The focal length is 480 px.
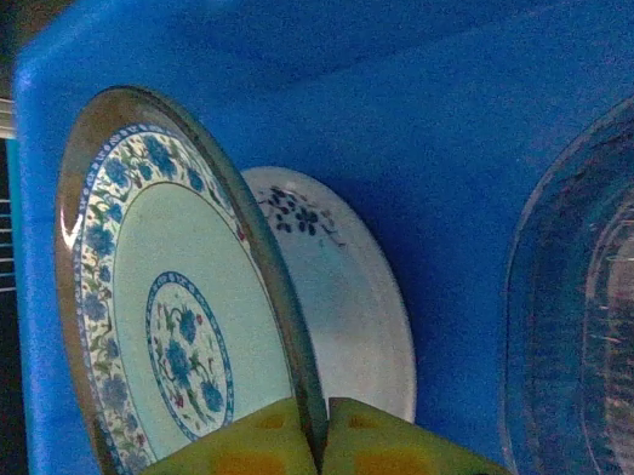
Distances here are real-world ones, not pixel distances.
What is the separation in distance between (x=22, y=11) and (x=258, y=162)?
26.9 cm

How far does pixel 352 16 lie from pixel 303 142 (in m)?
0.075

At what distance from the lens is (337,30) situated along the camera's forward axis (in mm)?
159

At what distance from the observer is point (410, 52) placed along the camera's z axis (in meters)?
0.176

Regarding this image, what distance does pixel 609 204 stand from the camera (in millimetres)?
125

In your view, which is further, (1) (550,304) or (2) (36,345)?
(2) (36,345)

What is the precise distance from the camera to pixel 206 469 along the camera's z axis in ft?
0.211

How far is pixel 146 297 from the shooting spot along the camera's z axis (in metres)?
0.157

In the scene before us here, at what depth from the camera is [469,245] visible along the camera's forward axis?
0.542 feet

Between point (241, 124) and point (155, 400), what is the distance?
0.141 m

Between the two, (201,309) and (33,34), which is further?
(33,34)

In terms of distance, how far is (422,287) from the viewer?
17.8 cm

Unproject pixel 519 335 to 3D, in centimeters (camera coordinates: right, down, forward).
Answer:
(6.3, 3.1, 14.7)

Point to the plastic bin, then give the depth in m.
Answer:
[445, 85], 0.169 m

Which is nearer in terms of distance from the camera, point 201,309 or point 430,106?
point 201,309

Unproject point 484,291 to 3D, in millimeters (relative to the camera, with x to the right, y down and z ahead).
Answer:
(57, 18, 162)

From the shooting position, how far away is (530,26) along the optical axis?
148mm

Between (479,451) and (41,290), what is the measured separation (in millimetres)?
196

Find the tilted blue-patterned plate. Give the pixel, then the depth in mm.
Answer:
[167,330], 151 mm
